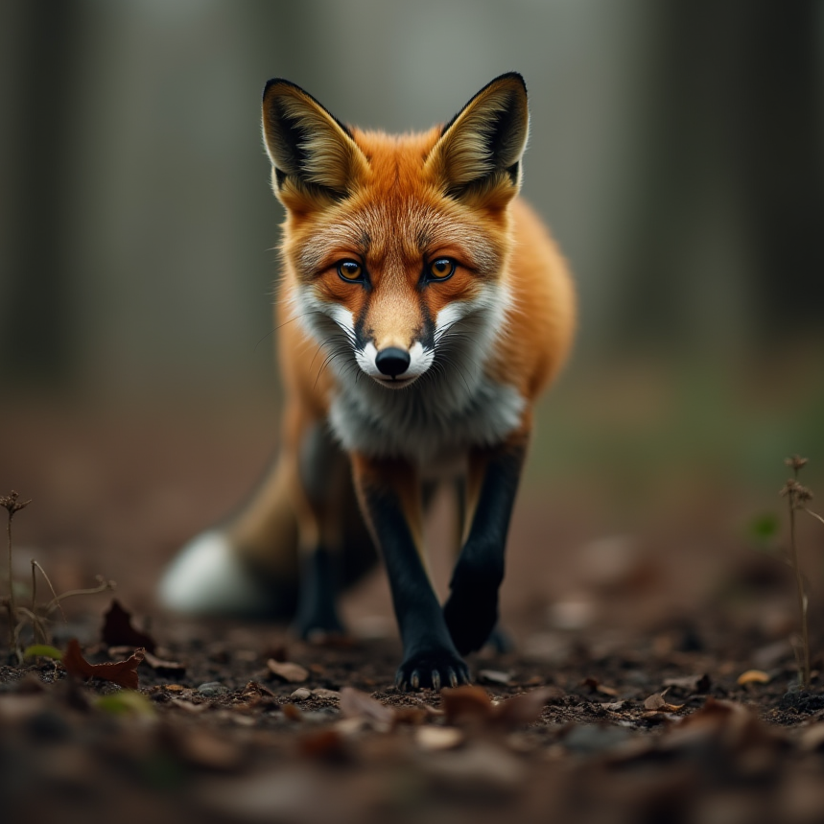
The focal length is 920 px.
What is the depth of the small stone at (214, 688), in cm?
267.8
